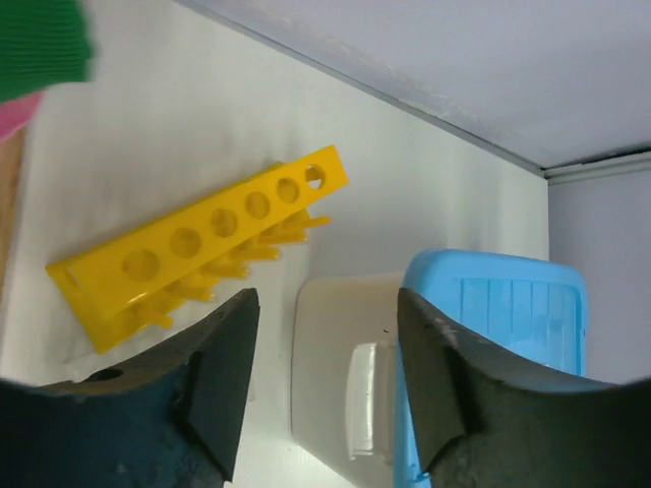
Query: From the camera, how far is point (2, 354)?
1: 12.9 centimetres
2: 27.5 centimetres
Result: 2
Query: Looking at this photo, what's the depth of point (540, 269)?
1: 20.2 centimetres
2: 5.3 centimetres
3: 39.4 centimetres
4: 10.4 centimetres
Result: 3
Query: Between point (2, 354) and point (540, 269), what's the distance?
1: 26.1 centimetres
2: 45.8 centimetres
Result: 2
Query: Measure how far point (322, 437) and point (618, 331) are from each other.
1: 8.0 centimetres
2: 35.5 centimetres
3: 16.9 centimetres
4: 74.7 centimetres
Result: 4
